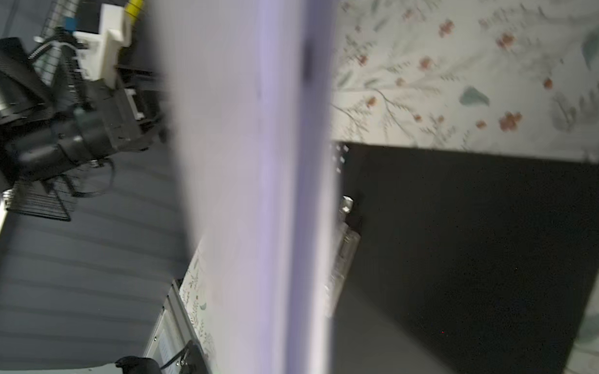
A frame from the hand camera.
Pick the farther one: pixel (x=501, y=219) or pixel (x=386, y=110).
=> Pixel (x=386, y=110)
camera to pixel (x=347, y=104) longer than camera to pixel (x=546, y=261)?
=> Yes
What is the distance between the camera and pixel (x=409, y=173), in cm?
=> 37.0cm
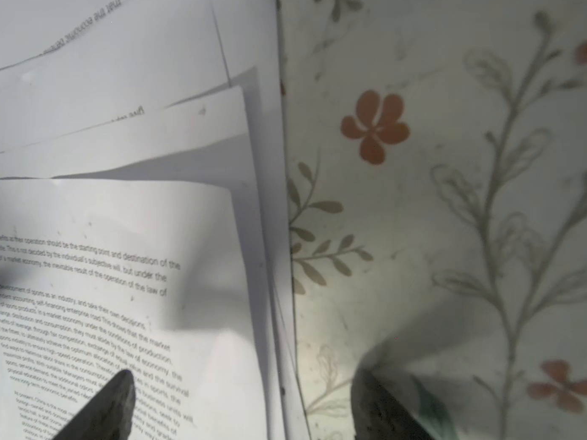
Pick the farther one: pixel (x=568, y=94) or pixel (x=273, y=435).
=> Pixel (x=273, y=435)
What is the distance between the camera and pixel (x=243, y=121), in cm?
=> 8.9cm
